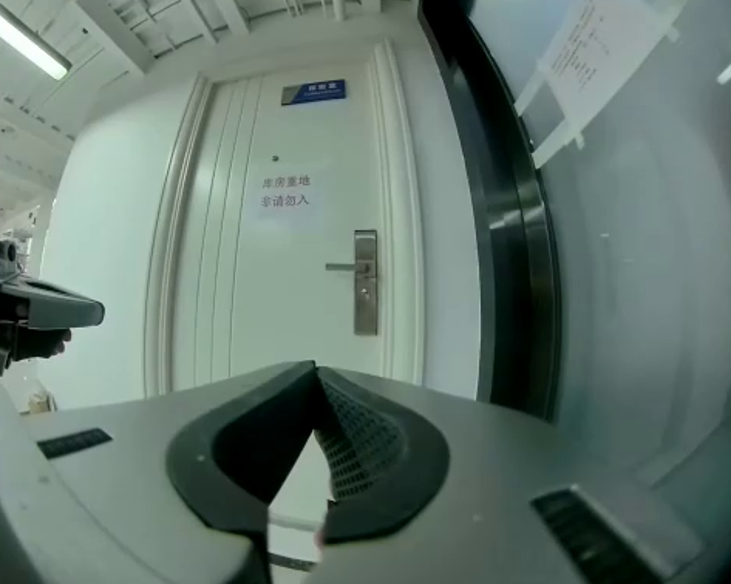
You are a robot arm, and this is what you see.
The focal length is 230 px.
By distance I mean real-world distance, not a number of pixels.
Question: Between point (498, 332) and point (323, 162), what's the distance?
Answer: 80.8 cm

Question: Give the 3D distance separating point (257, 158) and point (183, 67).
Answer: 102.1 cm

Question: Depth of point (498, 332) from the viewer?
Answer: 65.9 cm

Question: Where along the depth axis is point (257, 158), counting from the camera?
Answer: 75.6 cm

